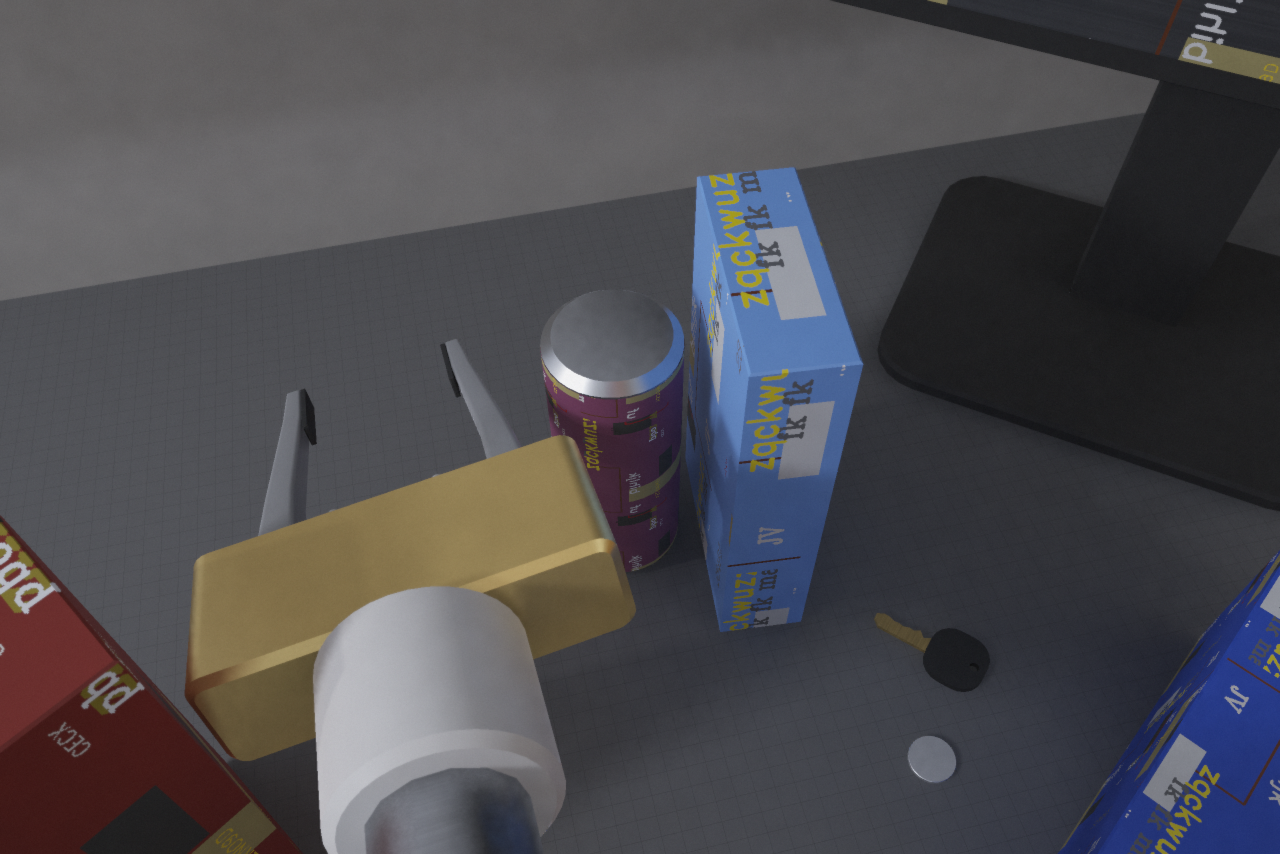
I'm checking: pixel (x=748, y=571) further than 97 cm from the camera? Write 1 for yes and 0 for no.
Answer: 0
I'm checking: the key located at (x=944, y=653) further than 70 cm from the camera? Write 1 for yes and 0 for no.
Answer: 0
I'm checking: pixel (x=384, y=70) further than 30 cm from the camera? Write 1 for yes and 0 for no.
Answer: 1
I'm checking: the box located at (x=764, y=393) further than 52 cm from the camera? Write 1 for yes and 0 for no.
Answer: 0
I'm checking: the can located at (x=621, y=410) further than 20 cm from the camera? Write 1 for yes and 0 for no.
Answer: 1
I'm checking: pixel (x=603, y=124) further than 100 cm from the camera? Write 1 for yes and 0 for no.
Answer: 0
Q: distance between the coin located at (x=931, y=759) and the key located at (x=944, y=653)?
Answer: 4.7 cm
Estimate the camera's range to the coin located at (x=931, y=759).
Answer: 42.7 cm
